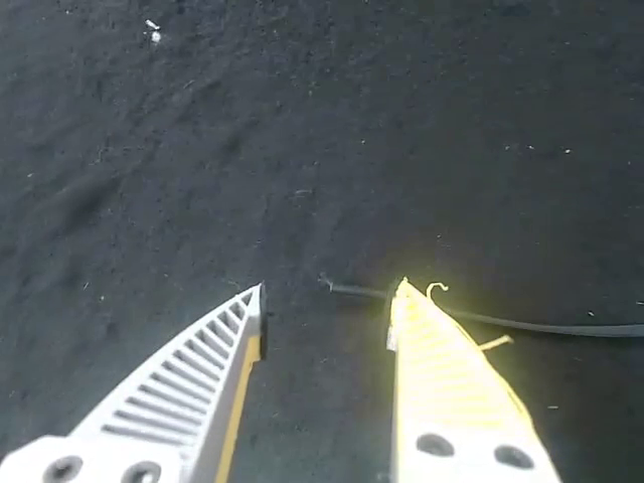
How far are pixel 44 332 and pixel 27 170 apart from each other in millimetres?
78

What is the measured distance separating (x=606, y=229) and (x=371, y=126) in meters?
0.107

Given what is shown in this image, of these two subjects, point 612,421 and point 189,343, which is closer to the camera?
point 189,343

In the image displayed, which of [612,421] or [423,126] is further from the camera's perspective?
[423,126]

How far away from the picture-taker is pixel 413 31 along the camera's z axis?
0.222m

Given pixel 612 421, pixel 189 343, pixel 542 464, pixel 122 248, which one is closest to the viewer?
pixel 542 464

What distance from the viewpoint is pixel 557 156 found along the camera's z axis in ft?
0.652

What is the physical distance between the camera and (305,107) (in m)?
0.216

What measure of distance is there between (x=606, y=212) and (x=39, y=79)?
10.65 inches

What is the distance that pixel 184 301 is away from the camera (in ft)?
0.648

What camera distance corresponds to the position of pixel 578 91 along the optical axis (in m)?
0.206

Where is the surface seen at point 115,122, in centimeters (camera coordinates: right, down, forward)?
(-9.4, -5.4, 22.2)

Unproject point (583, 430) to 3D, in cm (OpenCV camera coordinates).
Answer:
(10.1, 7.2, 17.0)

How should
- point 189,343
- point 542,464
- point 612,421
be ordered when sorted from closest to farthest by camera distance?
point 542,464, point 189,343, point 612,421

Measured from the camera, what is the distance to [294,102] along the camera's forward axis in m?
0.217

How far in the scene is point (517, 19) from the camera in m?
0.219

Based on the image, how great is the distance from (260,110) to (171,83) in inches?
1.85

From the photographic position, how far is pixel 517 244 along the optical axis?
0.624ft

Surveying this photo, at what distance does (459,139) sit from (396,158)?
2.9cm

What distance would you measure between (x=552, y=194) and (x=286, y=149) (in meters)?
0.117

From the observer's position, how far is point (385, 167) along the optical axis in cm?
20.4

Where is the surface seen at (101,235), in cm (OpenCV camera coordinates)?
(-9.5, 0.1, 20.9)

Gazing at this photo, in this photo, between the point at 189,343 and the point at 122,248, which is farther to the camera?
the point at 122,248
